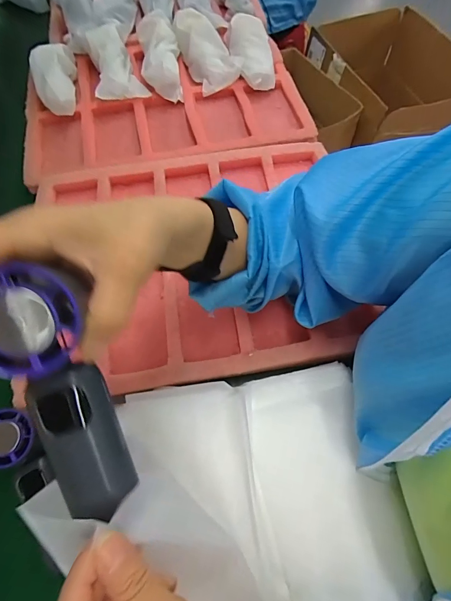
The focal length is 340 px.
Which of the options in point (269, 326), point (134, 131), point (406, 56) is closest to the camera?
point (269, 326)

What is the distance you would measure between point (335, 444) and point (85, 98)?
25.68 inches

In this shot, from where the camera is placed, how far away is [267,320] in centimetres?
40.5

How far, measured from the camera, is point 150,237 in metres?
0.21

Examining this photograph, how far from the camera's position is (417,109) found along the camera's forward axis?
3.077 feet

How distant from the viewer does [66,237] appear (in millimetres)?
177

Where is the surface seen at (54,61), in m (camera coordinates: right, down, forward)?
(-0.285, -0.397, 0.561)

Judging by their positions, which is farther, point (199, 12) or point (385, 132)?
point (385, 132)

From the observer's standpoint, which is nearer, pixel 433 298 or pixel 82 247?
pixel 82 247

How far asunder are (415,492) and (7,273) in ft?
1.01

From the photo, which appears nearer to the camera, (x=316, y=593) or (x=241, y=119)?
(x=316, y=593)

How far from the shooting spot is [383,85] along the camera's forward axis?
1.42 meters

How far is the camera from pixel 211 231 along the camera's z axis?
0.848ft

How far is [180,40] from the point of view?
1.994 feet

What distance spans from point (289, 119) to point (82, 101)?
1.175 feet

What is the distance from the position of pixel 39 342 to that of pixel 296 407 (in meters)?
0.26

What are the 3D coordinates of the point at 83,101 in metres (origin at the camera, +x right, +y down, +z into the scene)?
(-0.246, -0.345, 0.584)

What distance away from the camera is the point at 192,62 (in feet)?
2.00

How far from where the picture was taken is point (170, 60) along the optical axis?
59.3cm

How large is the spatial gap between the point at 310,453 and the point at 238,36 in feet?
2.27

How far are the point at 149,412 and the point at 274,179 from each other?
0.36m

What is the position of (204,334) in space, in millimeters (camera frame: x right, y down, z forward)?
(-26, 42, 415)

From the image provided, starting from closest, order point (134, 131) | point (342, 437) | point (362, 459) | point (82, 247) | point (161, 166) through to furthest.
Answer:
point (82, 247)
point (362, 459)
point (342, 437)
point (161, 166)
point (134, 131)
